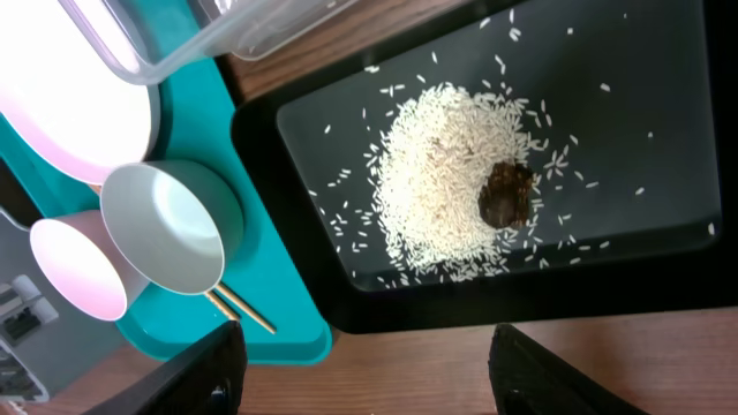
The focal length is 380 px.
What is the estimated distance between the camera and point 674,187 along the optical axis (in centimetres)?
21.0

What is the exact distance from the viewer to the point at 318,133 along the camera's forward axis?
0.269 metres

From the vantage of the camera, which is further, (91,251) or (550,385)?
(91,251)

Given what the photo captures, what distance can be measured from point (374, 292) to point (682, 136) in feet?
0.751

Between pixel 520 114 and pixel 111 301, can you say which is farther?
pixel 111 301

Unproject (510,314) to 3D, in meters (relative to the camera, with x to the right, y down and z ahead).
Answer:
(0.097, 0.073, 0.250)

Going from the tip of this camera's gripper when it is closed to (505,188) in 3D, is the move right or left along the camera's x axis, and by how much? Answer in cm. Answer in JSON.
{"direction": "right", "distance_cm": 8.3}

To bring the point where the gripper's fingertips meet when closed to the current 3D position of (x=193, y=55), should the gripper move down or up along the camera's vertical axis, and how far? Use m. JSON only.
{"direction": "up", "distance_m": 0.101}

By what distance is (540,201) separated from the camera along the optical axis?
238 millimetres

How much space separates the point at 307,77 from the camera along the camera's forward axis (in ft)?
0.800

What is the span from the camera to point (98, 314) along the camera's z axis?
1.282 ft

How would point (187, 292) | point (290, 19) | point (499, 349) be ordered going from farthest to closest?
1. point (187, 292)
2. point (290, 19)
3. point (499, 349)

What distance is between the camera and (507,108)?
0.221m

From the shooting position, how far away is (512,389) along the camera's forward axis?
0.081 m

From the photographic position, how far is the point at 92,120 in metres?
0.332

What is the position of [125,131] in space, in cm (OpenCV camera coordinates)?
(-20.9, -6.4, 32.3)

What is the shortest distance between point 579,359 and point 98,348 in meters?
0.508

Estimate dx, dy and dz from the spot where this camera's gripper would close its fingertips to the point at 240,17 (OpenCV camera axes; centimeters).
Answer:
(-4.8, -10.8, 4.9)

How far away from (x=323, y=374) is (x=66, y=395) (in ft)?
1.898

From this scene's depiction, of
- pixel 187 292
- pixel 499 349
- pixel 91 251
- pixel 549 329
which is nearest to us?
pixel 499 349

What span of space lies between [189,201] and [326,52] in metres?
0.190

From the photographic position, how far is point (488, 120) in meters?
0.226

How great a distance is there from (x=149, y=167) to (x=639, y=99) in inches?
13.24

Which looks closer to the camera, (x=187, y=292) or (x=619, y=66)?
(x=619, y=66)

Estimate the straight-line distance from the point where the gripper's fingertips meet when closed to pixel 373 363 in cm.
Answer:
29.3

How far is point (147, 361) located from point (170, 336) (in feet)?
0.310

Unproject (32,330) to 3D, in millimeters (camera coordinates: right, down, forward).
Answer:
(-355, 133, 395)
